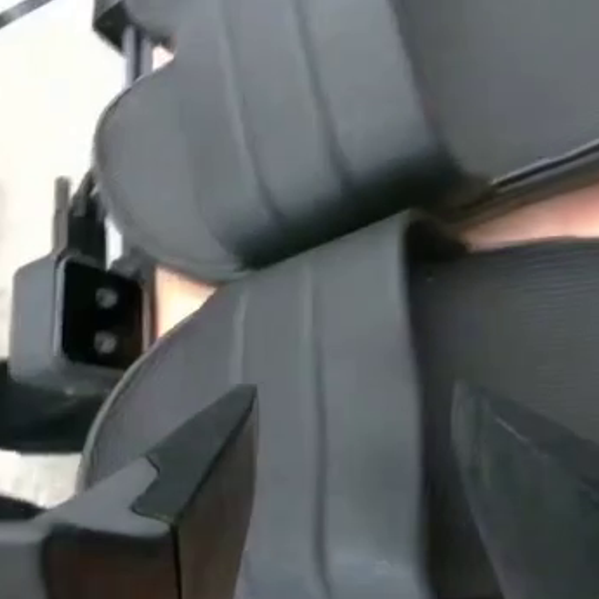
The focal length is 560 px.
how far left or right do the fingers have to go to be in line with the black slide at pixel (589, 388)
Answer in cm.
It comes to 6.8 centimeters right.
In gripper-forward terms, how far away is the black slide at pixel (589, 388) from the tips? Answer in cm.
3.9 centimeters more.
